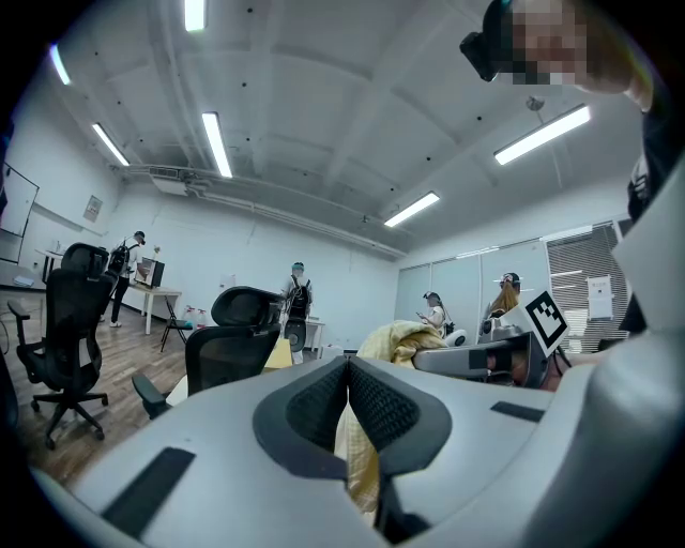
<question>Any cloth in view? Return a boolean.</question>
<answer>true</answer>
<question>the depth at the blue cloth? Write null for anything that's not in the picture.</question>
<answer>null</answer>
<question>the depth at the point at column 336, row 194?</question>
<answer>3.76 metres</answer>
